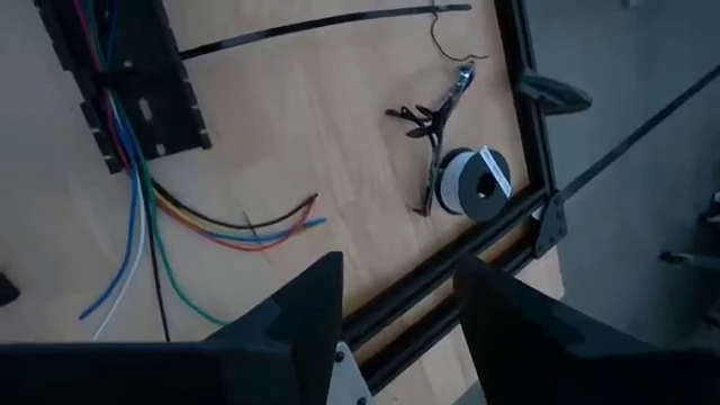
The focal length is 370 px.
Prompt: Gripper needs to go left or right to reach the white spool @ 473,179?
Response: right

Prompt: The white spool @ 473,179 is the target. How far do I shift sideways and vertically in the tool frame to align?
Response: 3.6 in to the right, 1.6 in down

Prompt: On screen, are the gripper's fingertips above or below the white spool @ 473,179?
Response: below

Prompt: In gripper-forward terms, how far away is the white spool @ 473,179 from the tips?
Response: 8.9 in

